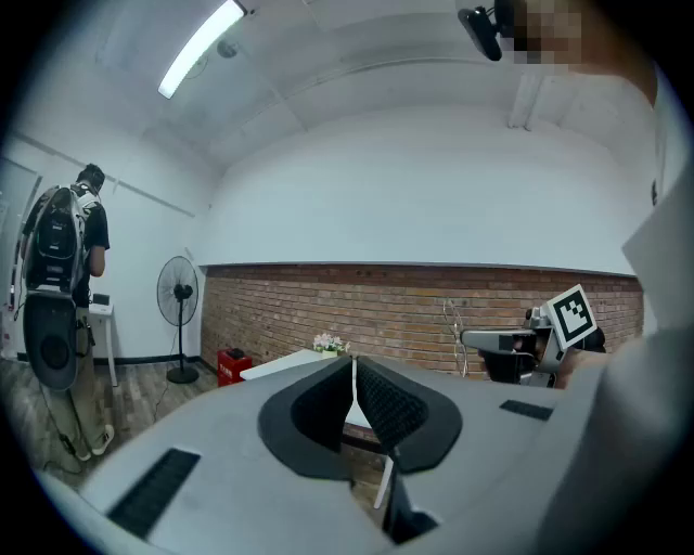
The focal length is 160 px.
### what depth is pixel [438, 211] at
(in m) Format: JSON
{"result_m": 0.917}

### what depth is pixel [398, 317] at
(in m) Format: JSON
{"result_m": 1.030}

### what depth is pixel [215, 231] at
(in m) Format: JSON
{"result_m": 1.779}

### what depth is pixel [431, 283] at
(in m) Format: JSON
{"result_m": 1.000}

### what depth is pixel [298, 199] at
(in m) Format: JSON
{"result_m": 1.322}

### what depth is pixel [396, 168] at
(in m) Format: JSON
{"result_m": 1.064}

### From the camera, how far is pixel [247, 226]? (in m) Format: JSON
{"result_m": 1.518}

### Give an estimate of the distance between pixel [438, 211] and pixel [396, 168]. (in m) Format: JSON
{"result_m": 0.474}

